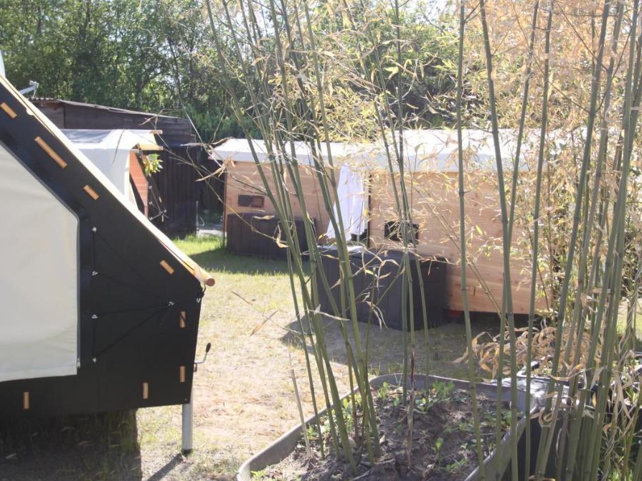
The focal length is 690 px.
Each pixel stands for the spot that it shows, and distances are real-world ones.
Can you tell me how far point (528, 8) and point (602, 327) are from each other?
1.09 meters

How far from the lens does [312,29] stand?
7.86ft

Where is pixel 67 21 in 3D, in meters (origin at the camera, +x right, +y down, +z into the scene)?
(-9.79, -8.48, 27.24)

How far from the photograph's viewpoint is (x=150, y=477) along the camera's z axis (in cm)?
429

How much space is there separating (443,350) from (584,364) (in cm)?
492

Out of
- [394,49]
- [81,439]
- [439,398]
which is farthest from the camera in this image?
[81,439]

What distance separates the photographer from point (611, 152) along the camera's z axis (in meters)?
2.40

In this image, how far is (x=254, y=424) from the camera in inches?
203

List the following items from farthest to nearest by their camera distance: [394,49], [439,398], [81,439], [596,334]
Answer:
[81,439], [394,49], [439,398], [596,334]

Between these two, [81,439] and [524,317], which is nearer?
[81,439]

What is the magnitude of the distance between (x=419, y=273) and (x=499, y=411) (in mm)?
784

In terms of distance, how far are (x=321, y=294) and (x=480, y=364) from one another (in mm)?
5109

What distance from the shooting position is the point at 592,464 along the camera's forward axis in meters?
2.21

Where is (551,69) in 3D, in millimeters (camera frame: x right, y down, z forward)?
(673, -497, 1984)

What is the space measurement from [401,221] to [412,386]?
63cm

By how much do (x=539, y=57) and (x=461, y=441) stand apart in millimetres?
1574

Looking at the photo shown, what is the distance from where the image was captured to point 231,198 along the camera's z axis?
13192mm

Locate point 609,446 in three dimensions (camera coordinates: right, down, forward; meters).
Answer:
(0.99, 0.71, 2.36)

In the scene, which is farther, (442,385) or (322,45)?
(442,385)

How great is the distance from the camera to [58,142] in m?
3.95

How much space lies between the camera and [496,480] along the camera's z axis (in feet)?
8.23

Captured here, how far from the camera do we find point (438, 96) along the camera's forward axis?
350cm

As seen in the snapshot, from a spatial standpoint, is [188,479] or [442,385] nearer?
[442,385]
